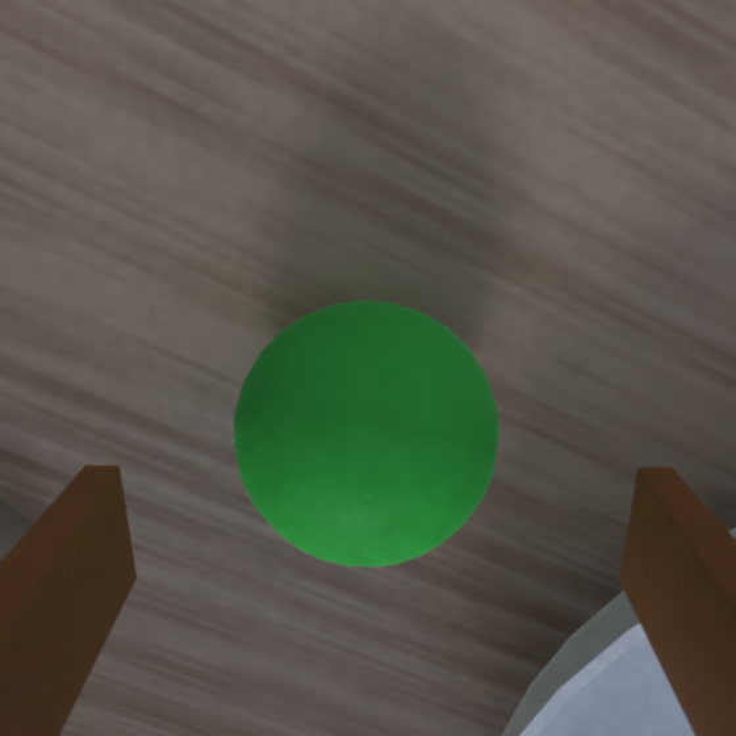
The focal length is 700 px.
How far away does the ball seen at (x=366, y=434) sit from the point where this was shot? 11.2 centimeters
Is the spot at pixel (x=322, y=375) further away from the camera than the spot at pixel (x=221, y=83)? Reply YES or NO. NO
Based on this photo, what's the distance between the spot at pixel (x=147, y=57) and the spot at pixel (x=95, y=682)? 15.8 centimeters
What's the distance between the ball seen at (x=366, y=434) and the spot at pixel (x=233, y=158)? 6.8 centimeters
